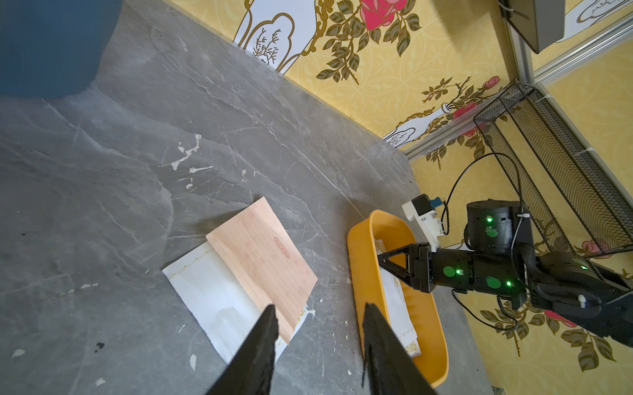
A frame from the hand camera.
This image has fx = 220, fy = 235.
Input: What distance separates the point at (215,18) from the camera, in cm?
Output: 39.3 cm
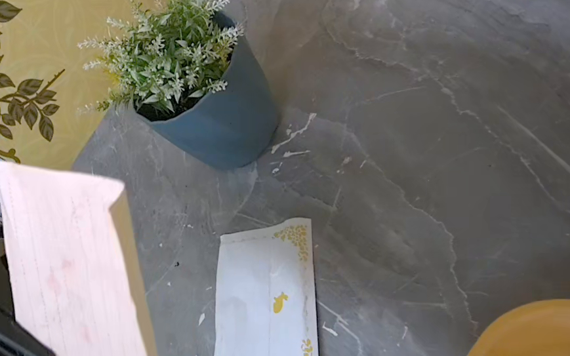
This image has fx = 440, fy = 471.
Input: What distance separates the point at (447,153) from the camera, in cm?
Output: 42.4 cm
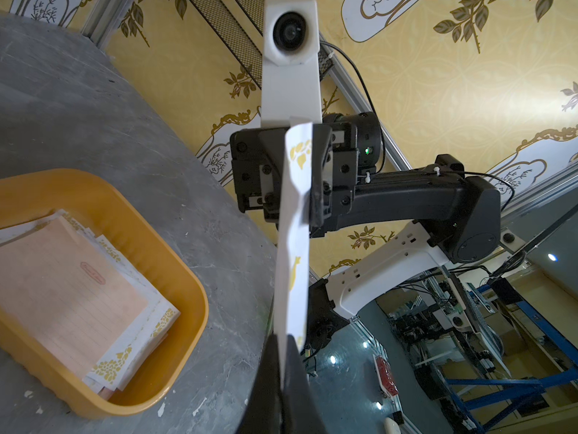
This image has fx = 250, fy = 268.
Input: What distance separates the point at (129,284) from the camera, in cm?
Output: 29.9 cm
